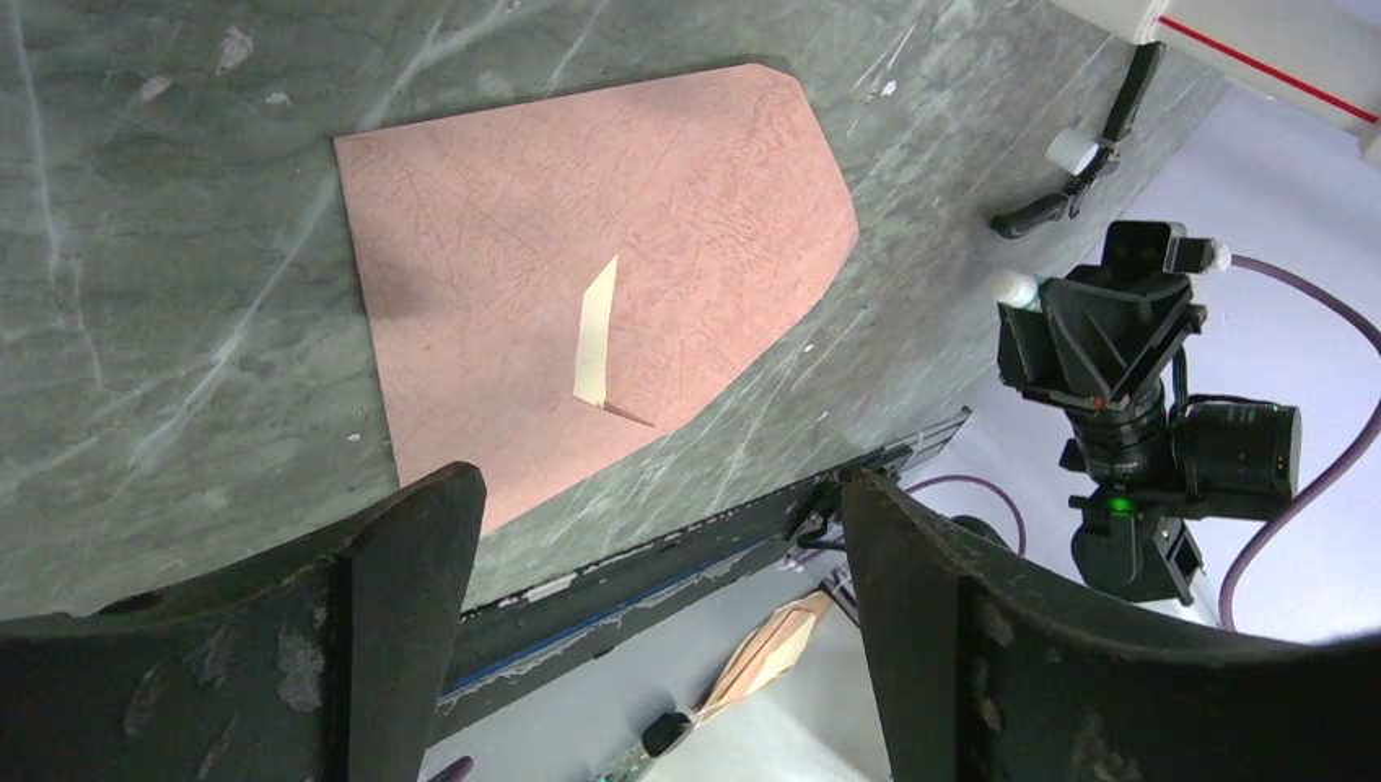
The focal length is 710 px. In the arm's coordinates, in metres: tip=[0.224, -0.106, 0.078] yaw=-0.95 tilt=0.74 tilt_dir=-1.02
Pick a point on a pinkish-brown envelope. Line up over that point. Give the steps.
Pinkish-brown envelope: at (668, 171)
Where the gripper would land: (480, 294)
Offset right in the image ≈ 0.062 m
Offset up in the image ≈ 0.008 m
Image right, in the arm's axes = (cos(yaw), sin(yaw)) = (cos(-0.95), sin(-0.95)) = (0.582, -0.813)
Image up, in the arm's axes = (-sin(yaw), cos(yaw)) = (0.813, 0.582)
Move = offset right × image right + offset up × image up = 0.062 × (0.582, -0.813) + 0.008 × (0.813, 0.582) = (0.043, -0.046) m
Goal = tip + move = (0.224, -0.106) + (0.043, -0.046) = (0.267, -0.152) m
Distance to move = √(0.043² + (-0.046)²) = 0.063 m
Already lined up (within 0.02 m)? 0.063 ≥ 0.02, so no
